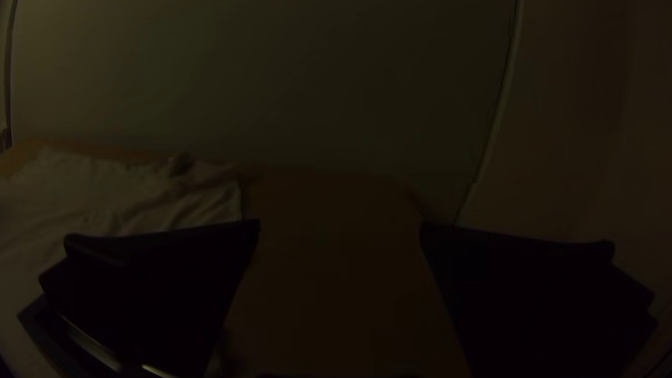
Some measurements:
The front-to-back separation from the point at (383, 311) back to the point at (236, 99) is 23.3 centimeters.
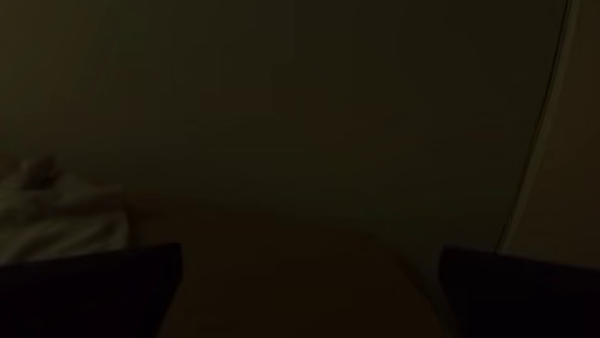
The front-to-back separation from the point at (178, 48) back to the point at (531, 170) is 14.3 centimeters.
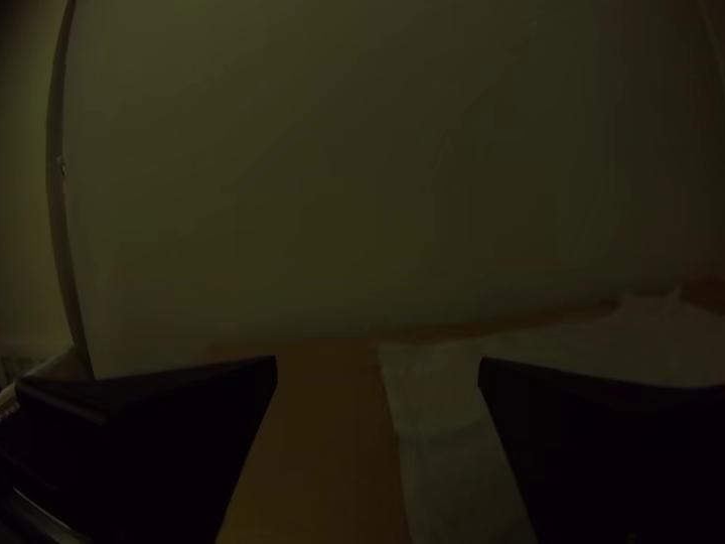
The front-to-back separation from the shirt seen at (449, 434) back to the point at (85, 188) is 18.9 centimeters.
